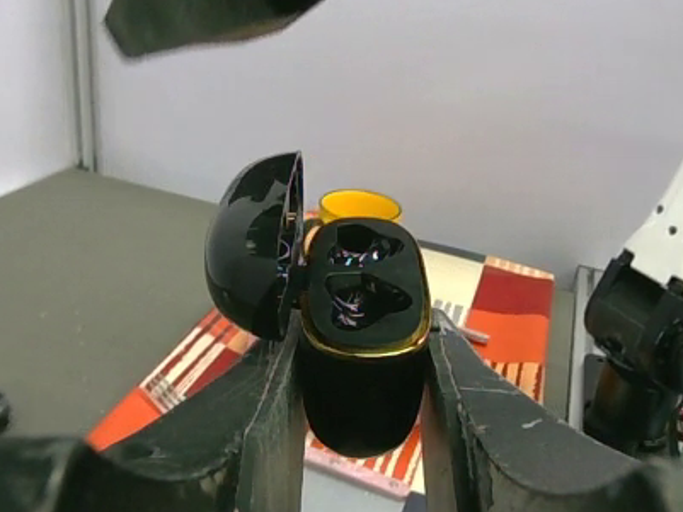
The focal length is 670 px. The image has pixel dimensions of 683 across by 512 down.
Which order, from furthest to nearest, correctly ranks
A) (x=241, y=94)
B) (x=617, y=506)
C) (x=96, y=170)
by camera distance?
(x=96, y=170) > (x=241, y=94) > (x=617, y=506)

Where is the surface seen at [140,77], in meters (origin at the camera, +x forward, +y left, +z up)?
(0.929, 0.281, 0.250)

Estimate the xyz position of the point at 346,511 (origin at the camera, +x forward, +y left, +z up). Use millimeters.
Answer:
(455, -4, -173)

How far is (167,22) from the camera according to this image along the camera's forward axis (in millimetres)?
190

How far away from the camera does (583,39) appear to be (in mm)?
728

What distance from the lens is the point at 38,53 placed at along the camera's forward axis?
0.882m

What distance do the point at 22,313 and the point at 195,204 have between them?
0.303m

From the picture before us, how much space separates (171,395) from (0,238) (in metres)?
0.350

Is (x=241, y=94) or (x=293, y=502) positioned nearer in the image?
(x=293, y=502)

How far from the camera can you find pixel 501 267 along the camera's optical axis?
78.7 centimetres

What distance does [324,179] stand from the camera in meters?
0.887

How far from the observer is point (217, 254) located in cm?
11.0

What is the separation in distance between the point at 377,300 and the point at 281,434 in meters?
0.029

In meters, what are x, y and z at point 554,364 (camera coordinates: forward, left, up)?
(0.632, -0.203, -0.104)

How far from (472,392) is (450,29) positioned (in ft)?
2.410

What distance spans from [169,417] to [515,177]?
0.767 metres

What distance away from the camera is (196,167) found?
3.126 ft

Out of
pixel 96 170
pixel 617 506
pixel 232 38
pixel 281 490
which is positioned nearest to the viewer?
pixel 617 506

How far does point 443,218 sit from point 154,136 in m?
0.432

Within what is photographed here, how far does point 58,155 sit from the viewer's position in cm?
96.4

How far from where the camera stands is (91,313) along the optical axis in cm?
63.5

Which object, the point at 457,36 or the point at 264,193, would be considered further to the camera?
the point at 457,36

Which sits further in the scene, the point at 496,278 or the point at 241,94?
the point at 241,94
